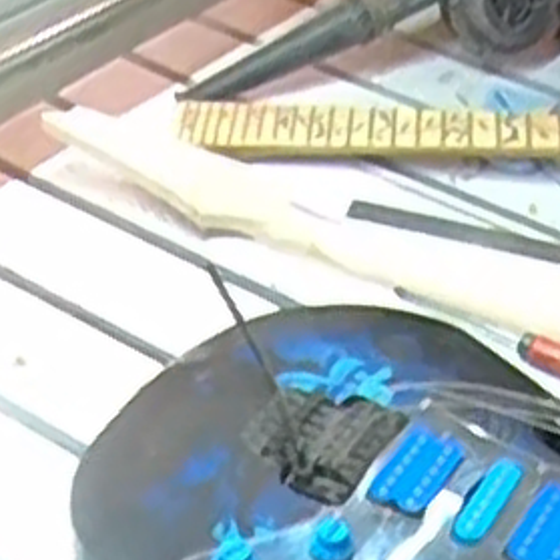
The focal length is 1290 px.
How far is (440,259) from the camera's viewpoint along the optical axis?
976 millimetres

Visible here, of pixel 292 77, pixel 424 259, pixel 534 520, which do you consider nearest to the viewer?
pixel 534 520

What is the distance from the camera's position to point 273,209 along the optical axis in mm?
1018

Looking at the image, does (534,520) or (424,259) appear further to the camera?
(424,259)

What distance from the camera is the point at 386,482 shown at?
753 millimetres

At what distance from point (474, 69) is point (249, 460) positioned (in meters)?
0.576

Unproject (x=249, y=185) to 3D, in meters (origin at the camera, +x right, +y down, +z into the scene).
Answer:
(-0.023, -0.075, 1.044)

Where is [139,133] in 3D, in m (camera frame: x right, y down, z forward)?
(-0.112, -0.117, 1.061)

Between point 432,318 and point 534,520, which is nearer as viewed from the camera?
point 534,520

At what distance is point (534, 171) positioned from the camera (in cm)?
107.9

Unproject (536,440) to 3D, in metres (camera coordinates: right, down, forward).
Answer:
(0.157, 0.098, 0.779)

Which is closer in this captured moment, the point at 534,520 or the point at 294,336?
the point at 534,520

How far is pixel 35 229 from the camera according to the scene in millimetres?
1047

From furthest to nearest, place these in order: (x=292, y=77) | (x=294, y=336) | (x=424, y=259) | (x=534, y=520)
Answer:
(x=292, y=77) > (x=424, y=259) > (x=294, y=336) > (x=534, y=520)

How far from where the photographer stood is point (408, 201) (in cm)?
106.7

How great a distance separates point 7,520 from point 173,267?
25.4cm

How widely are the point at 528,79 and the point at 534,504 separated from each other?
1.901 ft

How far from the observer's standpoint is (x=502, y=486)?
2.467ft

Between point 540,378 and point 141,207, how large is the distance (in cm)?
35.7

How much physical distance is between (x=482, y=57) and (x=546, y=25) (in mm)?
71

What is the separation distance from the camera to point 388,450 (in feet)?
2.543

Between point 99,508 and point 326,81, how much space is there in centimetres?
57.4

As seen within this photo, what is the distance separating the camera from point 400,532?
2.365ft
